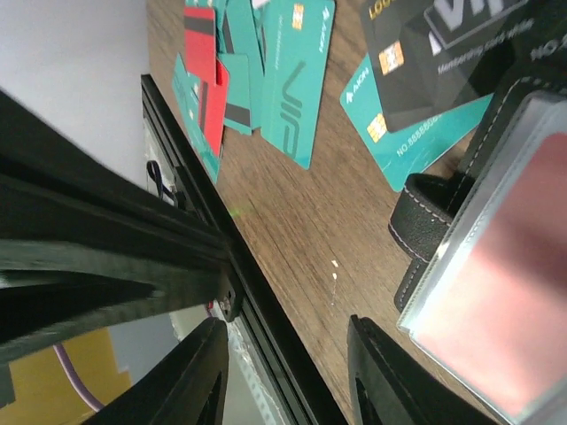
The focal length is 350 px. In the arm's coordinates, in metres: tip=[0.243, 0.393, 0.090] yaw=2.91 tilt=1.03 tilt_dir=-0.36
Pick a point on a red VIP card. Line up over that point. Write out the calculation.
Red VIP card: at (199, 26)
Spot straight below the gripper: (416, 285)
Offset right in the picture ≈ -0.240 m
Offset up in the picture ≈ 0.118 m
Picture right, in the arm's axes = (cos(yaw), sin(yaw)) = (cos(2.91), sin(2.91)) = (-0.973, 0.230)
Picture up, in the arm's axes = (-sin(yaw), cos(yaw)) = (-0.230, -0.973)
Move = offset right * picture right + offset up * picture up = -0.240 * (-0.973, 0.230) + 0.118 * (-0.230, -0.973) = (0.206, -0.170) m
Target = tip + move = (0.243, 0.393) + (0.206, -0.170) = (0.449, 0.223) m
Distance to move = sqrt(0.206^2 + (-0.170)^2) = 0.267 m
Lined up before moving (within 0.02 m)? 0.267 >= 0.02, so no
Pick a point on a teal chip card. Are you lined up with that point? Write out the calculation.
Teal chip card: at (183, 86)
Spot straight below the gripper: (416, 285)
Offset right in the picture ≈ -0.315 m
Offset up in the picture ≈ 0.073 m
Picture right, in the arm's axes = (cos(yaw), sin(yaw)) = (cos(2.91), sin(2.91)) = (-0.973, 0.230)
Picture up, in the arm's axes = (-sin(yaw), cos(yaw)) = (-0.230, -0.973)
Move = offset right * picture right + offset up * picture up = -0.315 * (-0.973, 0.230) + 0.073 * (-0.230, -0.973) = (0.290, -0.143) m
Target = tip + move = (0.243, 0.393) + (0.290, -0.143) = (0.533, 0.250) m
Distance to move = sqrt(0.290^2 + (-0.143)^2) = 0.323 m
Lined up (within 0.02 m)? 0.323 >= 0.02, so no
